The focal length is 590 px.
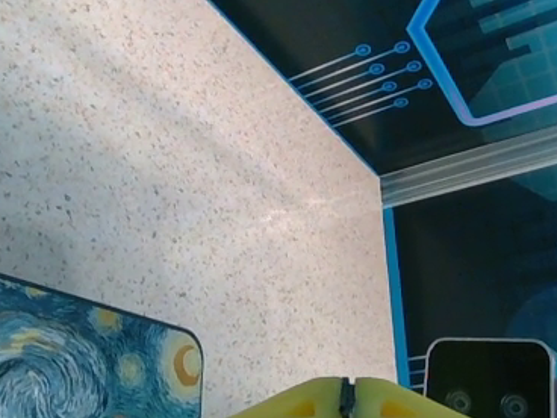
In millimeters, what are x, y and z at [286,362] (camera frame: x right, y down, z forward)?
(8, 133, 515)

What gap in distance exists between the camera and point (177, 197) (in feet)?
1.46

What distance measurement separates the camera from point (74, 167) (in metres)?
0.37

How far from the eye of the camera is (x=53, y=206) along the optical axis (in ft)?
1.14

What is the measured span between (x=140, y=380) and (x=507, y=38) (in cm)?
54.3

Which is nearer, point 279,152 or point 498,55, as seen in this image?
point 279,152

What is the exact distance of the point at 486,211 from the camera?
80.5 centimetres

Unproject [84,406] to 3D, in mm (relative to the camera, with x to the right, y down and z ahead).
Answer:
(-75, 77, 240)

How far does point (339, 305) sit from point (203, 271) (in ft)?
0.74

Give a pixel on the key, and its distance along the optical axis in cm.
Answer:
[345,403], 8.1 cm

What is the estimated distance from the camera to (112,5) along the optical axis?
1.422 ft

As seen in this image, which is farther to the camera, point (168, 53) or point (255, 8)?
point (255, 8)

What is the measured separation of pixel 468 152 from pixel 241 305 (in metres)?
0.48

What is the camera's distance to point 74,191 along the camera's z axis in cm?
36.3

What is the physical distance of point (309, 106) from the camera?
695 millimetres

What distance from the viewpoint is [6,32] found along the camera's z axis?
13.75 inches

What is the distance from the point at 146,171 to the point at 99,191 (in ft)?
0.16
